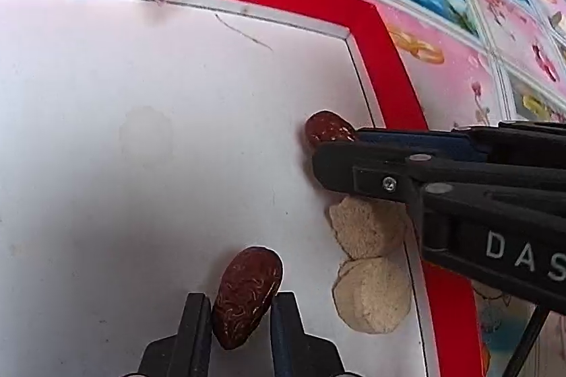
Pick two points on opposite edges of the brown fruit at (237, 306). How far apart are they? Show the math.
Real size ≈ 3.2 cm
Endpoints: (220, 344), (265, 248)
Size in the image = sqrt((265 - 220)^2 + (344 - 248)^2) = 106 px
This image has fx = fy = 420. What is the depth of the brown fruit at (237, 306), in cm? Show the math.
Depth = focal length * real size / size in the image = 420 * 3.2 / 106 = 12.7 cm
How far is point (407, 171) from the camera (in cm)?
11.4
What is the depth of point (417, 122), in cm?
17.4
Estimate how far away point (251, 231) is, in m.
0.149
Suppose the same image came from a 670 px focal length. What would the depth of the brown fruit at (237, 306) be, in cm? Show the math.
Depth = focal length * real size / size in the image = 670 * 3.2 / 106 = 20.2 cm
